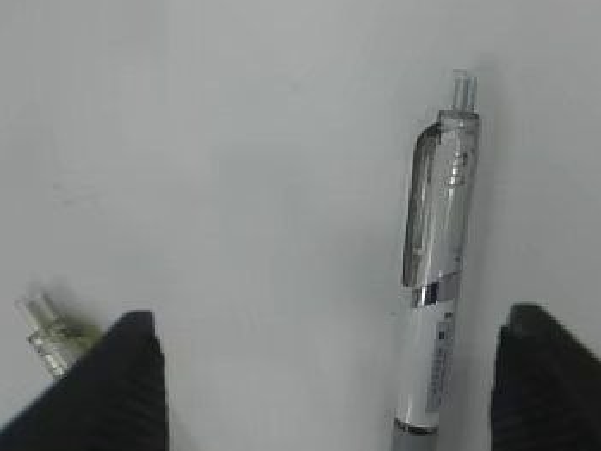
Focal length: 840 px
- lateral correction for the grey pen at column 445, row 154: Right.
- axial distance tip to the grey pen at column 445, row 154: 98 millimetres.
